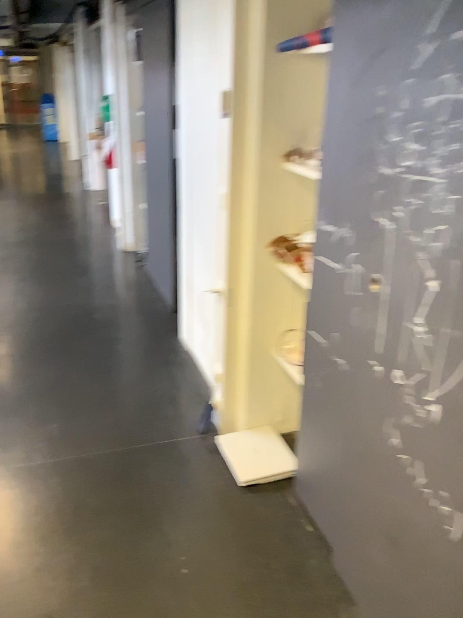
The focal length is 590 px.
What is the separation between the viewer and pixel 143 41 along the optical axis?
14.4 ft

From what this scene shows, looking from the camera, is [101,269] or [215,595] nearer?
[215,595]

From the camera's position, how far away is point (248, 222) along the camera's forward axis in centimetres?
238

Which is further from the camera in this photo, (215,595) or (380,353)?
(215,595)

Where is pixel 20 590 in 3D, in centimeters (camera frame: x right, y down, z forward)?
(-68, 91, 190)

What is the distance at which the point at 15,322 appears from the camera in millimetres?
3901

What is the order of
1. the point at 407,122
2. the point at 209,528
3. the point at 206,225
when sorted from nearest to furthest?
the point at 407,122 → the point at 209,528 → the point at 206,225

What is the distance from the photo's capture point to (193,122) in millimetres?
3068

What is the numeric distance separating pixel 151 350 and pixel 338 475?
1.84 metres

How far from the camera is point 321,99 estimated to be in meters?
2.27

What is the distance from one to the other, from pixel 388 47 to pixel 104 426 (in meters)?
2.06

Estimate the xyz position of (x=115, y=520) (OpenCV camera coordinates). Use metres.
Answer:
(-0.44, 0.79, 2.21)

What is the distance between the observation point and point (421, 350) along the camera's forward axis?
1.43 meters

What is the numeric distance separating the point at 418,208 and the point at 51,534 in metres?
1.69

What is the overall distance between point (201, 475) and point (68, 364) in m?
1.26

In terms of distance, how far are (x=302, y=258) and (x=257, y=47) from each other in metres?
0.80

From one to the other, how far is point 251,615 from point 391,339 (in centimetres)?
98

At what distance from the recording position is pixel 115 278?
4.78m

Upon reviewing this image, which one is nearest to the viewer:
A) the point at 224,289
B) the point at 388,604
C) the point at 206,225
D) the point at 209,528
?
the point at 388,604

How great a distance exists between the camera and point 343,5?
1729mm

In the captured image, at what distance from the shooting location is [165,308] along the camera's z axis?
4195mm

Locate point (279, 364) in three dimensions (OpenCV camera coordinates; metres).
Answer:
(0.21, 0.25, 2.62)

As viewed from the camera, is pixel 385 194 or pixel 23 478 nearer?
pixel 385 194
